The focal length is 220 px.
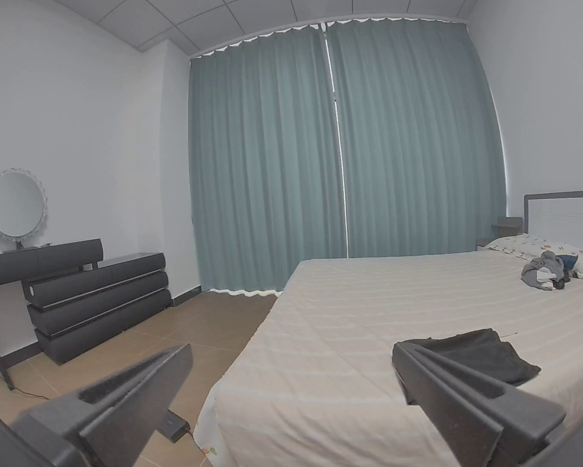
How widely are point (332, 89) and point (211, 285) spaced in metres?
2.449

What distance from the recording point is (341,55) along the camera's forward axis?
1852mm

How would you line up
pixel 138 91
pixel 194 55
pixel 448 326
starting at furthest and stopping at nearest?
1. pixel 194 55
2. pixel 138 91
3. pixel 448 326

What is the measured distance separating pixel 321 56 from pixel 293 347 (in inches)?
100.12

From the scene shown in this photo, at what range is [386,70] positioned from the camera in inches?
70.00

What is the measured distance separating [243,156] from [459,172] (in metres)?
2.149

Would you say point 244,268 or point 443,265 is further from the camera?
point 244,268

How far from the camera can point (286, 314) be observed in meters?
0.746

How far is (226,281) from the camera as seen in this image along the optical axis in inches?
92.84

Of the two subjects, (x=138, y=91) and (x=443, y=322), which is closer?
(x=443, y=322)

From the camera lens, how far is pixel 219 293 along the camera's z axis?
239.8cm

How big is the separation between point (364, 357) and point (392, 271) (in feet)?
2.836

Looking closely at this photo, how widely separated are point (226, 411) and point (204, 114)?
268.8 cm

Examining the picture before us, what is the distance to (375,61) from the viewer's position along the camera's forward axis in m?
1.788

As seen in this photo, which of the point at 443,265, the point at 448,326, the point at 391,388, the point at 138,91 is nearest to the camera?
the point at 391,388

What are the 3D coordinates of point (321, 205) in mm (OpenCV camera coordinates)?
(282, -264, 2057)

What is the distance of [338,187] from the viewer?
6.566 feet

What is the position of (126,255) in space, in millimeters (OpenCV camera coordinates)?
(-1691, 210, 1923)

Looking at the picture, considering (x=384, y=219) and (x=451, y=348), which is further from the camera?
(x=384, y=219)

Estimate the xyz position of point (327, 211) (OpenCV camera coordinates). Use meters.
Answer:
(0.337, -0.203, 2.048)

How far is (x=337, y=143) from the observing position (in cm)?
196.5

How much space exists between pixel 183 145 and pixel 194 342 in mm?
2008

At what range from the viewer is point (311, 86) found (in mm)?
1957
